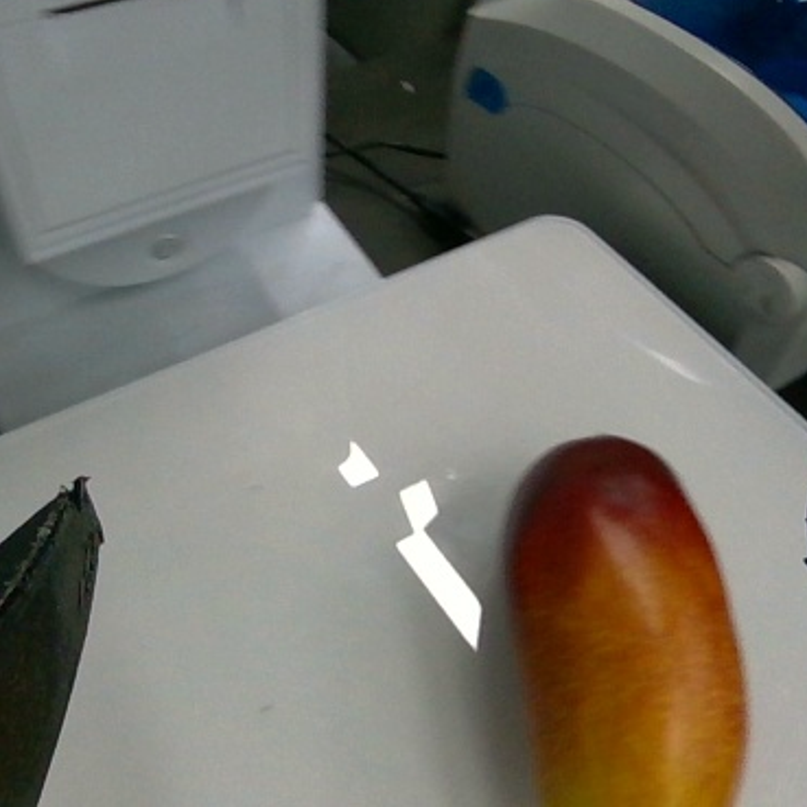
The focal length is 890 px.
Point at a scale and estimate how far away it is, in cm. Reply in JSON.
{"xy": [141, 86], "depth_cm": 30.6}
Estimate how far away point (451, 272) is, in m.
0.39
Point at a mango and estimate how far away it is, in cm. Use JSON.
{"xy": [622, 633], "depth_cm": 22.2}
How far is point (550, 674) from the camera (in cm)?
22.5
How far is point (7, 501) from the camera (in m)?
0.31
